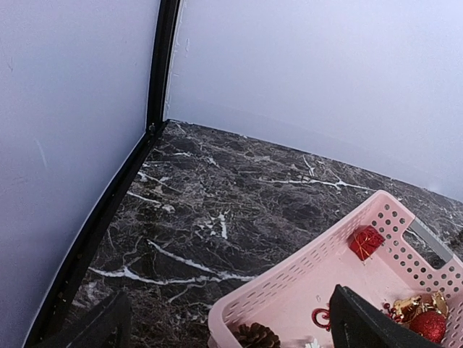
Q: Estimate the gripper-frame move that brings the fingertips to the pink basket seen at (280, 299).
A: right 5.3 cm, then down 12.3 cm, then forward 9.6 cm
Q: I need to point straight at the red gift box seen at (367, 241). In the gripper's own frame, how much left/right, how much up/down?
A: right 18.2 cm, then down 10.6 cm
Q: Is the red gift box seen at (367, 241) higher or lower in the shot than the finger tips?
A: higher
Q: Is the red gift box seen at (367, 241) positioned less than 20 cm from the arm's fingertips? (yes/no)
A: no
